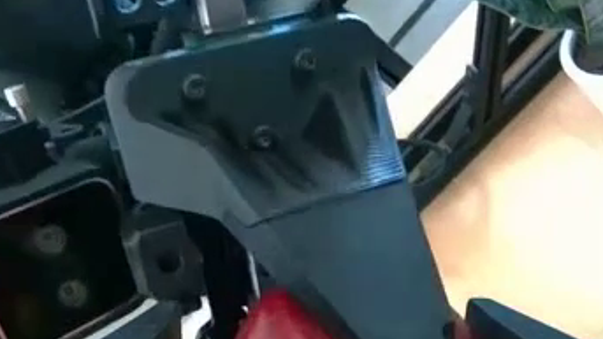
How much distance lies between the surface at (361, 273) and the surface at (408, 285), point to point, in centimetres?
The Euclidean distance from the surface at (361, 273) to the surface at (408, 285) measures 0.7 centimetres.
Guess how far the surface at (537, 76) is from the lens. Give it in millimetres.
In camera coordinates, the surface at (537, 76) has a depth of 518 millimetres.
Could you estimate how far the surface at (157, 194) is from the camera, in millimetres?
The camera sees the surface at (157, 194) at a depth of 119 millimetres.
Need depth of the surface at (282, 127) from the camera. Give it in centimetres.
Along the camera's viewing axis, the surface at (282, 127) is 11.7 centimetres out.
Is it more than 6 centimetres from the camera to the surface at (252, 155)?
yes
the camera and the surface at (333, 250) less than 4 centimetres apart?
no
